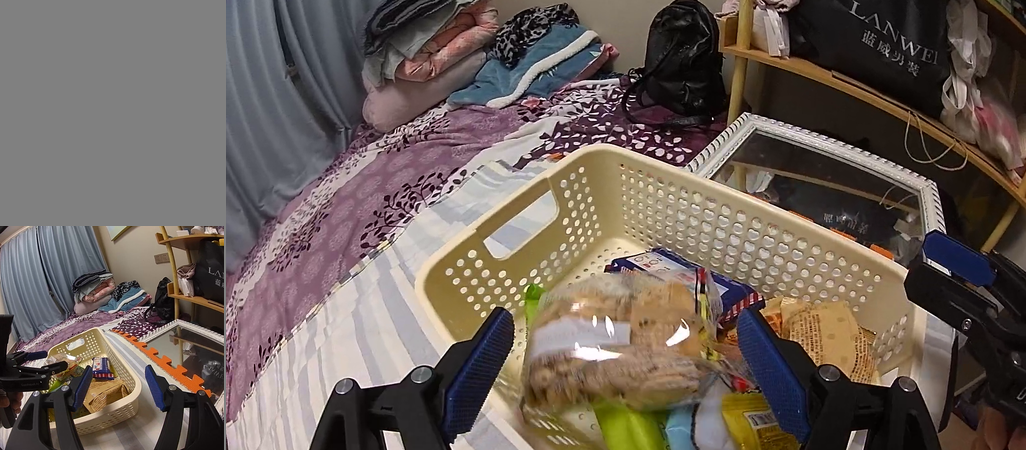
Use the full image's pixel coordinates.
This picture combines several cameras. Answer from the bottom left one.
The vector from the orange foam mat at (x=162, y=362) to the surface at (x=90, y=374) has a length of 23.3 centimetres.
The z-distance from the camera to the orange foam mat at (x=162, y=362) is 27.0 centimetres.
Looking at the cream perforated basket at (x=113, y=354) and the surface at (x=165, y=345), what sits nearer the lens is the cream perforated basket at (x=113, y=354).
The real-world distance between the surface at (x=165, y=345) and the cream perforated basket at (x=113, y=354) is approximately 23.1 centimetres.
